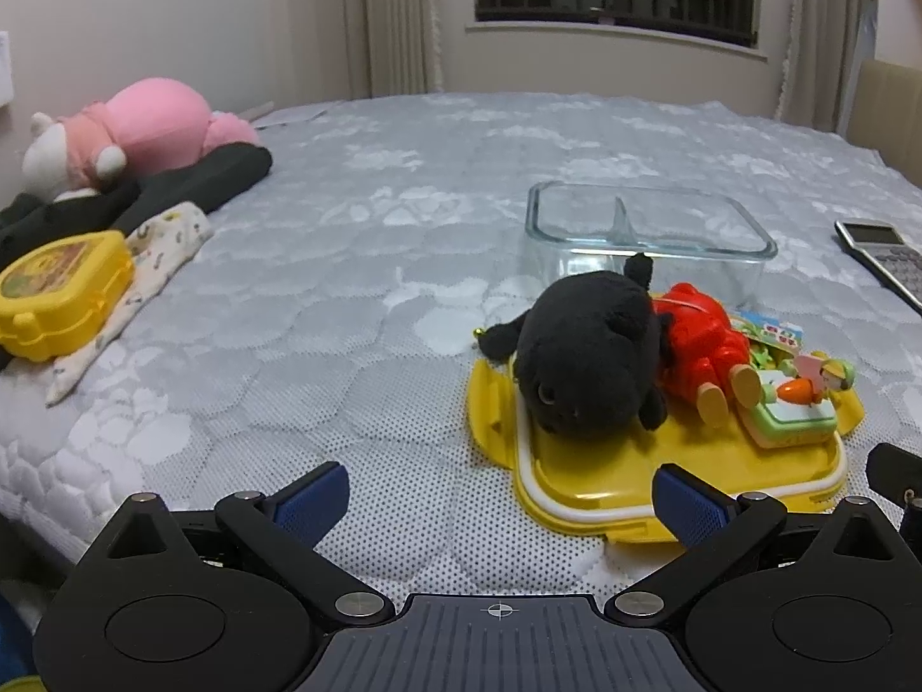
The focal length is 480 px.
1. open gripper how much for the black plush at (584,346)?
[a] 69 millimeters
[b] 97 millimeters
a
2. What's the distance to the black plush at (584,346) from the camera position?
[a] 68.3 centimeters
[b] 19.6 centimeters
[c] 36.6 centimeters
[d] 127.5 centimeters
b
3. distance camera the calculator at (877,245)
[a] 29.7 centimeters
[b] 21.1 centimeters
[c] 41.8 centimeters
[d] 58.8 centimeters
c
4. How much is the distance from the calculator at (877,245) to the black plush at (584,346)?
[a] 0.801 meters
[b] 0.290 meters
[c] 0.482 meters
c
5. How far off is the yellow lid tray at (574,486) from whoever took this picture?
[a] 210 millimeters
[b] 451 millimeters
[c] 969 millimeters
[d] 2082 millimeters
a
